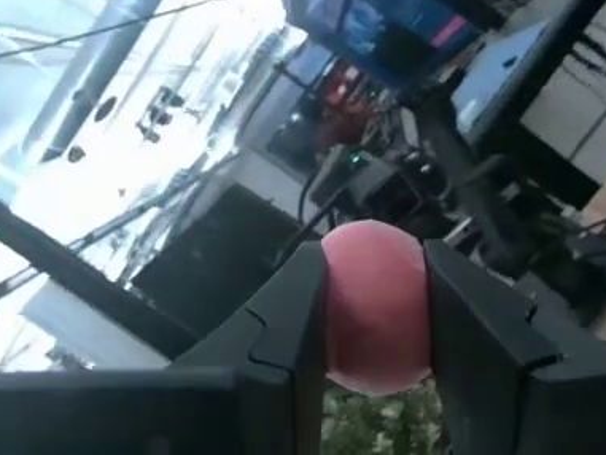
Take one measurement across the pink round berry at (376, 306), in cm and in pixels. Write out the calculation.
Actual span ≈ 3.2 cm
Opposite edges: (373, 221), (380, 394)
Apparent span = √((380 - 373)² + (394 - 221)²) = 173 px
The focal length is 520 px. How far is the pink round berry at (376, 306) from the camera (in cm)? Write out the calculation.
Depth = focal length · actual span / apparent span = 520 · 3.2 / 173 = 9.6 cm
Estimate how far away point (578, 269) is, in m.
0.62
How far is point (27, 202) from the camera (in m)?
3.58
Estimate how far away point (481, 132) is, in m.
1.01
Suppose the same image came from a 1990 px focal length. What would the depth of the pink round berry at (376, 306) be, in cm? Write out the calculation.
Depth = focal length · actual span / apparent span = 1990 · 3.2 / 173 = 36.8 cm
